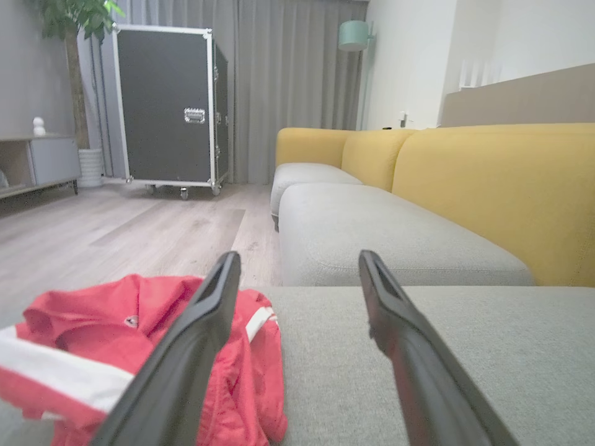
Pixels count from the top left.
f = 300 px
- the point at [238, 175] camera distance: 11.9 feet.
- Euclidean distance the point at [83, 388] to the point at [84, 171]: 10.5 feet.
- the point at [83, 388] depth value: 0.5 feet.
